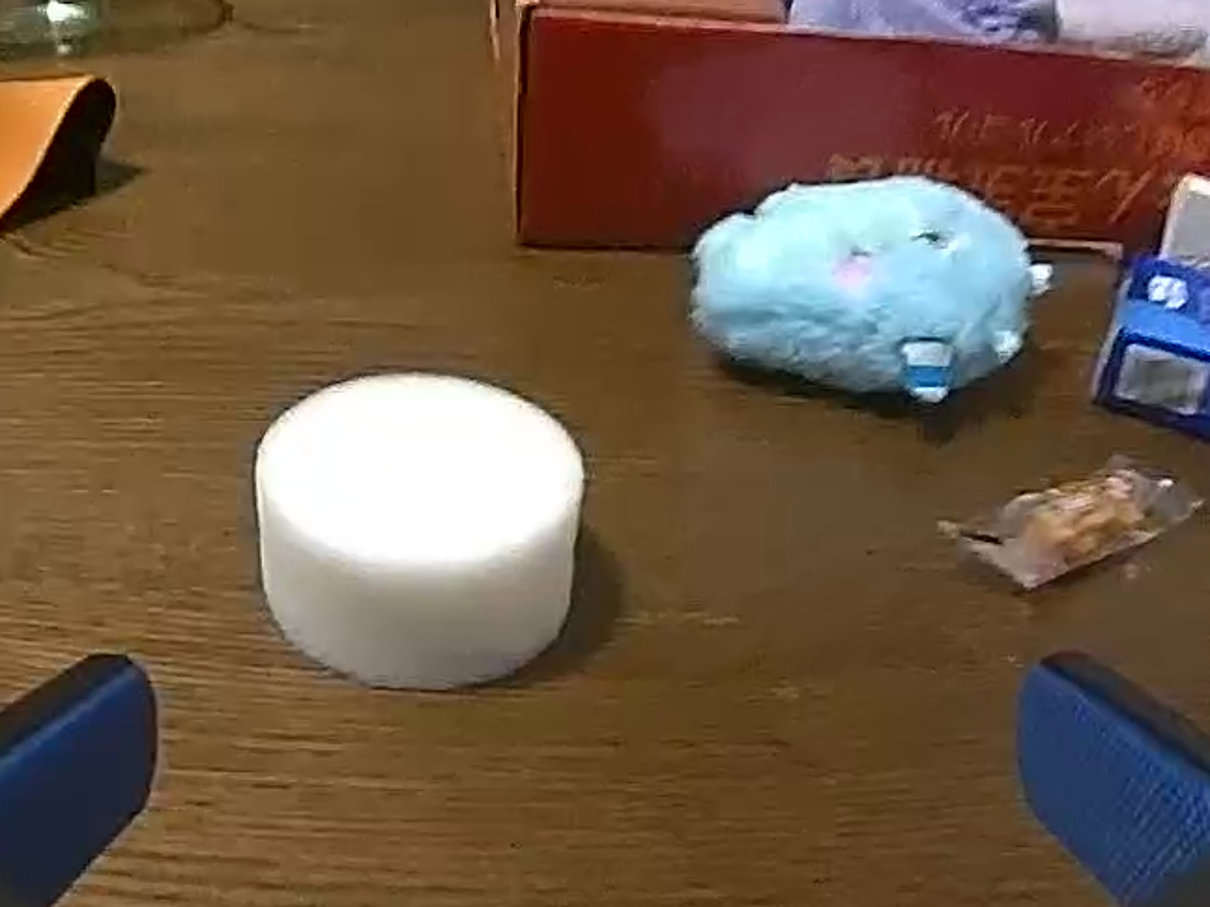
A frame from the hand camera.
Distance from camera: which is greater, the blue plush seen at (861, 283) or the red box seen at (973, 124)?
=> The red box lies farther out.
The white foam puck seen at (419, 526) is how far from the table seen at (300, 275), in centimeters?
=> Looks like 15.5cm.
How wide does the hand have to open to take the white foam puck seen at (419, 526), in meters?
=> I'd estimate 0.057m.
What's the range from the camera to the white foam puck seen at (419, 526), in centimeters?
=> Approximately 23.4cm.
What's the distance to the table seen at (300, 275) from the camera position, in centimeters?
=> 37.2cm from the camera.
